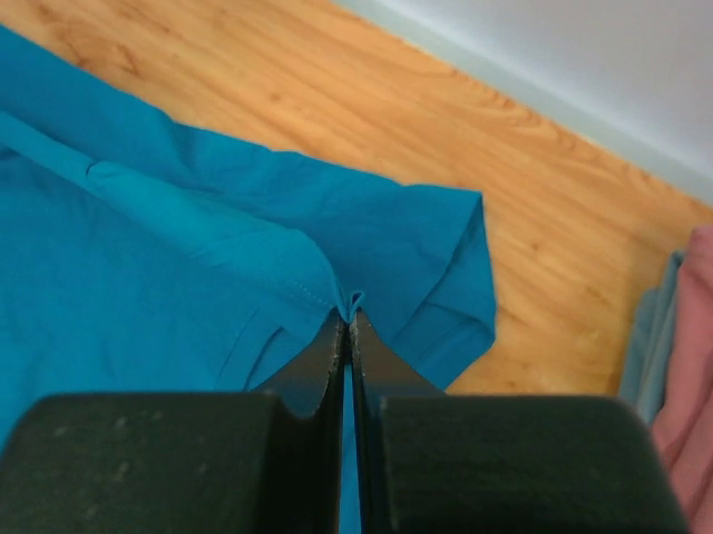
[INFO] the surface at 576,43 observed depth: 11.1 inches
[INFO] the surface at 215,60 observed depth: 12.4 inches
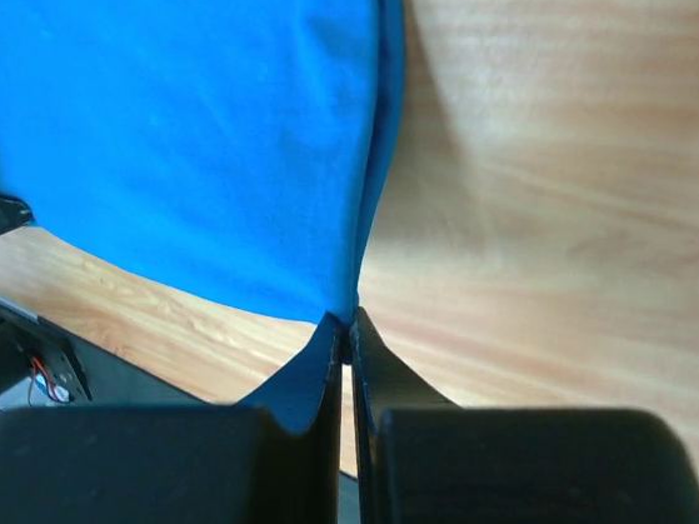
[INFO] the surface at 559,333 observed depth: 6.3 inches
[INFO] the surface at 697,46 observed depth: 4.1 inches
